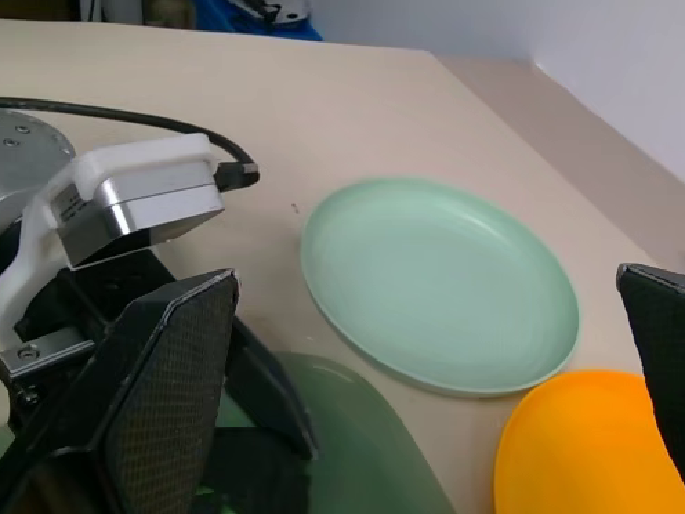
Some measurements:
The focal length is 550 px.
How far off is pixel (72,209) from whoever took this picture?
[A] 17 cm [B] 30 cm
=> A
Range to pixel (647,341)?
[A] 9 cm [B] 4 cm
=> A
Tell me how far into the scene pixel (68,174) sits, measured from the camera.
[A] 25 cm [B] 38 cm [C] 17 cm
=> C
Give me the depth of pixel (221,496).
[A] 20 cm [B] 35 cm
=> A
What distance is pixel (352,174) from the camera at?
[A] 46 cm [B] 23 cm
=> A
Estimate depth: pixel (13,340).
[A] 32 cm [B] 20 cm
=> B
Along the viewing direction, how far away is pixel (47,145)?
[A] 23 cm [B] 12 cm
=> A
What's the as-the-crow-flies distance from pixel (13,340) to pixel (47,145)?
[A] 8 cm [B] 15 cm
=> A
